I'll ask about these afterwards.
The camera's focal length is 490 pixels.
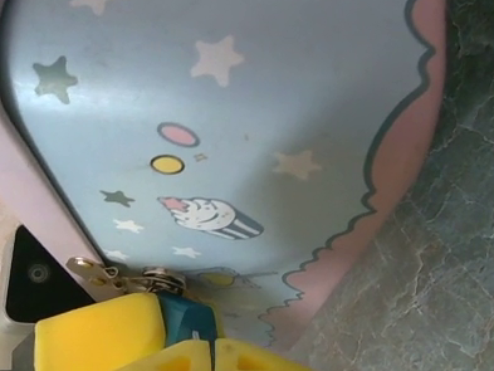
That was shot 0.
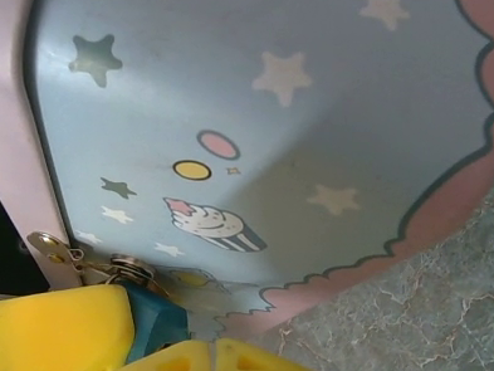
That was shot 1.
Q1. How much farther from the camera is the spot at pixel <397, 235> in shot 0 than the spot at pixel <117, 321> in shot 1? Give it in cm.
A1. 10.7 cm

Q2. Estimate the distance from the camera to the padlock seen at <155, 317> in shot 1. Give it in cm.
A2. ~10.7 cm

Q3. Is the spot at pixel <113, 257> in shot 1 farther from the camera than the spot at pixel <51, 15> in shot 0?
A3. Yes

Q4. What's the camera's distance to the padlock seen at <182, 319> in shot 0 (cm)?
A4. ~11.5 cm

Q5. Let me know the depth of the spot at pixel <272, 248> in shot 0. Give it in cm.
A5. ~10.2 cm

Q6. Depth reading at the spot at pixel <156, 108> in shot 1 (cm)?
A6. ~6.7 cm

